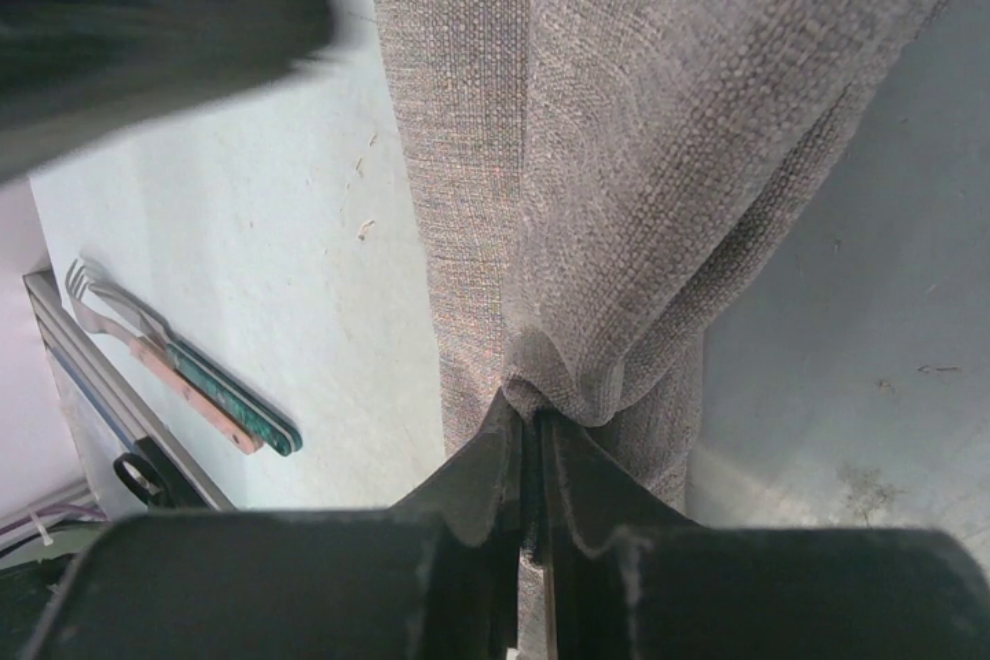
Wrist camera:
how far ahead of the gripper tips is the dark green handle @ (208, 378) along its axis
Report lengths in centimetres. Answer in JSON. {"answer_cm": 8.8}
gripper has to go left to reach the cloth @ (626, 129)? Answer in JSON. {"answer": false}
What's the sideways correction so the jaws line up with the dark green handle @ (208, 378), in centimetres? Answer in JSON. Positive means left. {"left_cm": 16.7}
